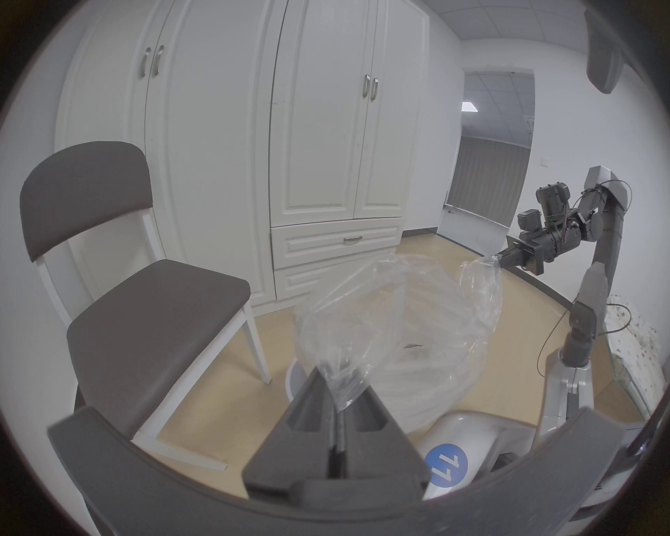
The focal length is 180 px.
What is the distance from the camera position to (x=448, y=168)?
76.19 inches

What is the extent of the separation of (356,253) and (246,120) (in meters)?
0.77

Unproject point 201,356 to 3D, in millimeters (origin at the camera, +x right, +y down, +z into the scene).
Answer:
(-238, 156, 257)

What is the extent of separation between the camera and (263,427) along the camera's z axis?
431mm

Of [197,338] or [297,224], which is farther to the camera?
[297,224]

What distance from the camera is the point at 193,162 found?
1.361 feet

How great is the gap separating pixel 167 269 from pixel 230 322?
0.25 metres

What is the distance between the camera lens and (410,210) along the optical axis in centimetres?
192.6

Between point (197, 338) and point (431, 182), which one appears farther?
point (431, 182)

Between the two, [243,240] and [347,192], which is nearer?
[243,240]

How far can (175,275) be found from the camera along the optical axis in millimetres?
360

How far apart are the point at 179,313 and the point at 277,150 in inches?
22.22

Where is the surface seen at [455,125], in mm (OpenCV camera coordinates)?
(1541, -1820, 1644)

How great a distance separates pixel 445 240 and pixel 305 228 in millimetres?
2212

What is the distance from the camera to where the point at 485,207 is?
4.70 meters

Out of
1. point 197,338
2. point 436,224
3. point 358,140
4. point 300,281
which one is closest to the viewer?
point 197,338

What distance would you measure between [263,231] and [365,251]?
0.57 m

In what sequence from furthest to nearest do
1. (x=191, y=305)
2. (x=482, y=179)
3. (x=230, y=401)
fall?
1. (x=482, y=179)
2. (x=230, y=401)
3. (x=191, y=305)

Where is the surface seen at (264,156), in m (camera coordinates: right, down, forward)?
(-0.236, -0.378, 0.523)

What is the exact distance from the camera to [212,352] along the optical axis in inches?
11.24

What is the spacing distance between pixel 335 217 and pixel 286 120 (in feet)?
1.44

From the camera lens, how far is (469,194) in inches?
200.18

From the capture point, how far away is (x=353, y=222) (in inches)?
33.52
